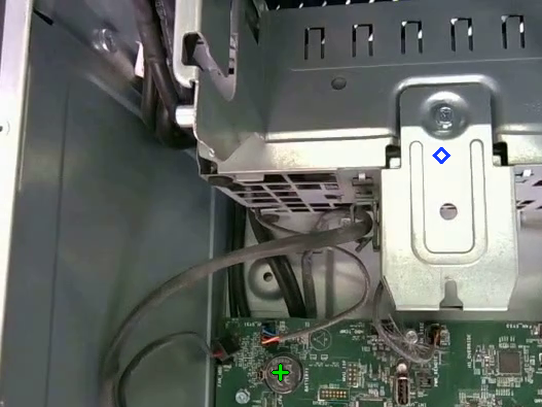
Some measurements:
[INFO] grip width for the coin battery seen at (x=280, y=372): 0.02 metres.
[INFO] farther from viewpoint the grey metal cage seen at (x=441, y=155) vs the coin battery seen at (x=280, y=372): The coin battery.
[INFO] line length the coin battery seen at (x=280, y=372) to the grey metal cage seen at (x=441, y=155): 0.14 metres.
